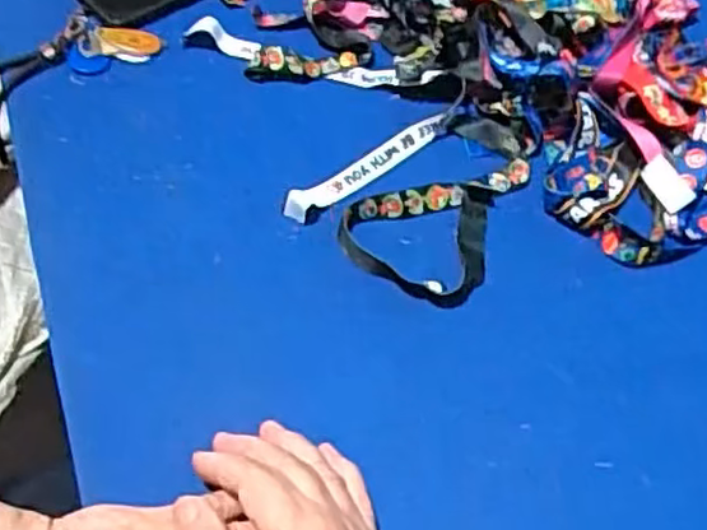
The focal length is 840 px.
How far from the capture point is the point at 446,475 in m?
0.49

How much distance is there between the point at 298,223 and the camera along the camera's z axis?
56.9 cm

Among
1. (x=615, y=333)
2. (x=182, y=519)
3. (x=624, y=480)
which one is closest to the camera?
(x=182, y=519)

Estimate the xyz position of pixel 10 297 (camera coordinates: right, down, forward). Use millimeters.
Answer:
(-376, 35, 921)

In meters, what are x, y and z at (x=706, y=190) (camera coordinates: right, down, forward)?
(0.258, -0.055, 0.618)

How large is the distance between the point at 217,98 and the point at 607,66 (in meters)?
0.30

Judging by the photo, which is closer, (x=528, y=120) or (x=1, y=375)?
(x=528, y=120)

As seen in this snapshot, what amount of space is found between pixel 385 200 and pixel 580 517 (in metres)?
0.23

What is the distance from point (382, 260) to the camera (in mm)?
550

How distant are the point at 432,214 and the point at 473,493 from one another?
0.632 ft

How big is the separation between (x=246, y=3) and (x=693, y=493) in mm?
488

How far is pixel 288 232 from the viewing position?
1.859 feet

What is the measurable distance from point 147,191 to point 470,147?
0.776 ft

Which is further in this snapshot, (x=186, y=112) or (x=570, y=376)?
(x=186, y=112)

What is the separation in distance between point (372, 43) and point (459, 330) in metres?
0.26

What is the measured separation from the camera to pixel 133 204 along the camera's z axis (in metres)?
0.57

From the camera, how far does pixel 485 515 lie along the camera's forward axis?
0.47m

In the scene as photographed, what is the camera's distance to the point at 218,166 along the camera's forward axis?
59.1 centimetres

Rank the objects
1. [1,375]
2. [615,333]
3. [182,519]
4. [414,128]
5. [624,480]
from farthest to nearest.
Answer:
[1,375], [414,128], [615,333], [624,480], [182,519]

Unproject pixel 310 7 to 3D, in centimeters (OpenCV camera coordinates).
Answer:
(-3.5, -20.9, 67.8)

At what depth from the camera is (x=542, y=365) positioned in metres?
0.53

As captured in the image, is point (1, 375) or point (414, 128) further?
point (1, 375)

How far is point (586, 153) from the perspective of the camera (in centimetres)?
61.7
